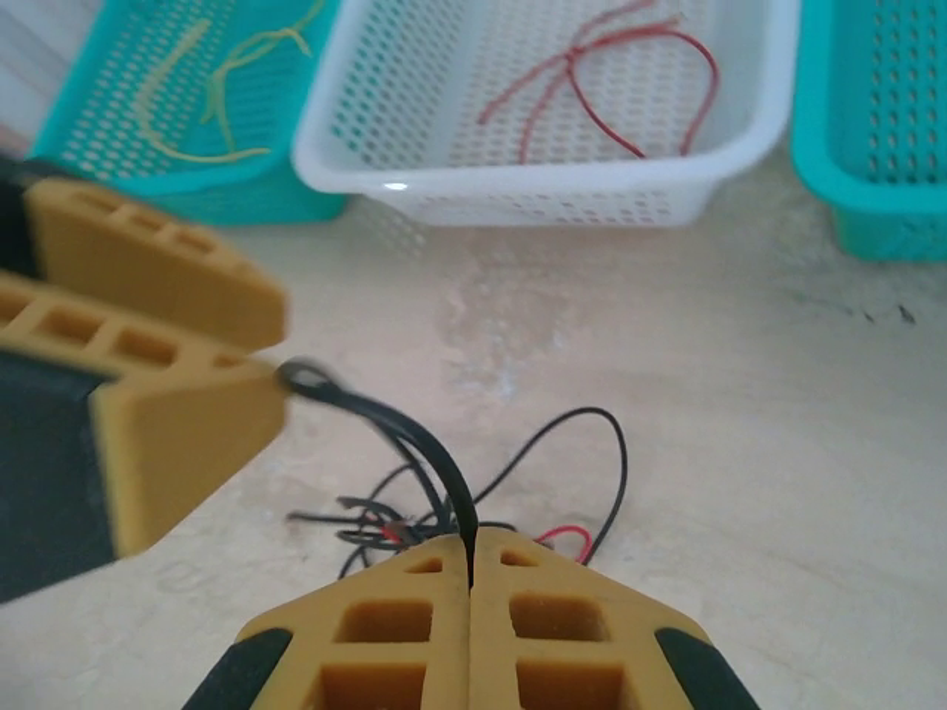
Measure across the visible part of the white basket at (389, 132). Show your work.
True size: about 26.2 cm
Edge pixels: (305, 113), (789, 113)
Size in pixels = 789 - 305 = 484 px
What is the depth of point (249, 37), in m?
0.585
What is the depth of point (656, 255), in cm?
35.8
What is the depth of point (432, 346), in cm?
38.9
